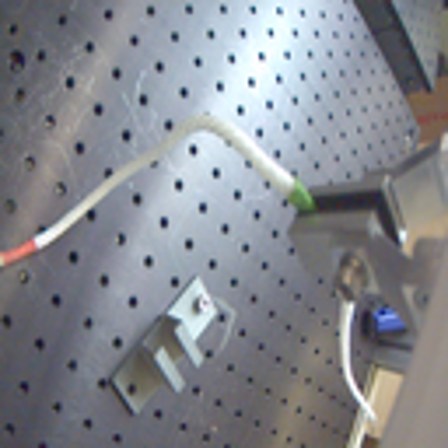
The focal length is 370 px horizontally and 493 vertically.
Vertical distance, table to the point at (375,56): 0 centimeters.
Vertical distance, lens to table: 25 centimeters.
